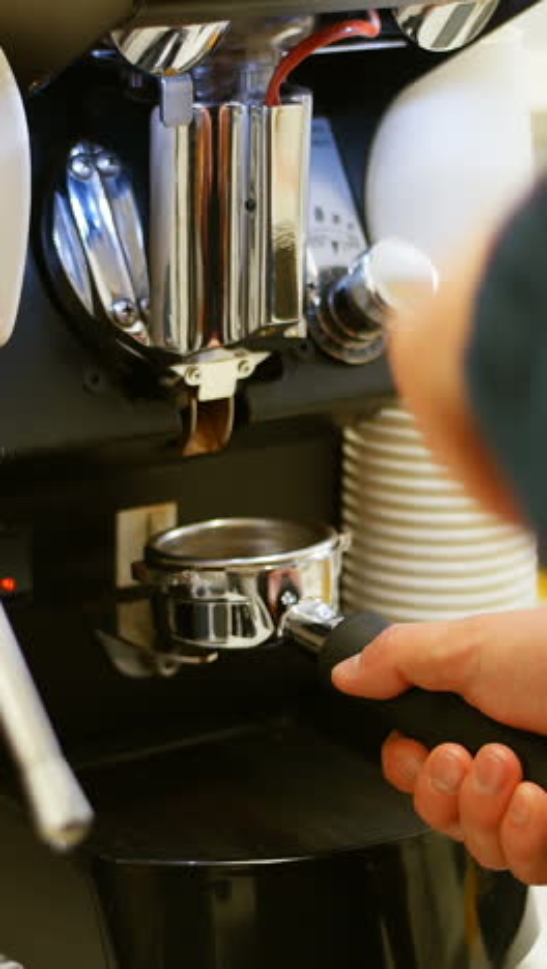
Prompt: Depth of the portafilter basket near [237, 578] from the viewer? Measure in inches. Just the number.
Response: 34.5

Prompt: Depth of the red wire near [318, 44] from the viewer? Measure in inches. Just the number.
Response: 32.9

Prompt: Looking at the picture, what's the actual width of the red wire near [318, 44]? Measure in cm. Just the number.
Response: 0.5

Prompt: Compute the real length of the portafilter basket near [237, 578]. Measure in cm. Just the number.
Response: 7.2

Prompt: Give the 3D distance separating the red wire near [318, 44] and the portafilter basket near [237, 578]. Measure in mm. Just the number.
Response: 195

